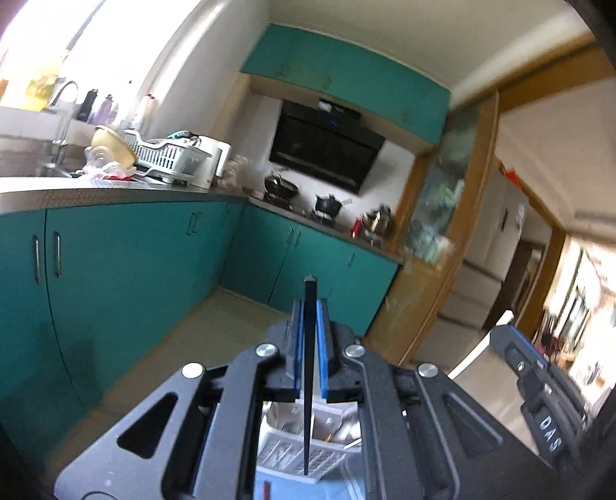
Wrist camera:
1. Is the distance from the camera to the surface at (181, 263) greater than the distance to the surface at (320, 244)?
No.
2. Is the surface at (350, 225) or is the surface at (353, 295) the farther one from the camera?
The surface at (350, 225).
3. How distant is the surface at (320, 244) from the surface at (390, 106)?
About 130 cm.
4. Say the depth of the surface at (390, 106).
About 164 cm.
5. Depth to the surface at (462, 279), please.
About 164 cm.
6. How much distance separates the camera from the surface at (267, 260)?
About 178 cm.
7. Find the distance between the surface at (350, 225) and the surface at (181, 263).
About 164 cm.
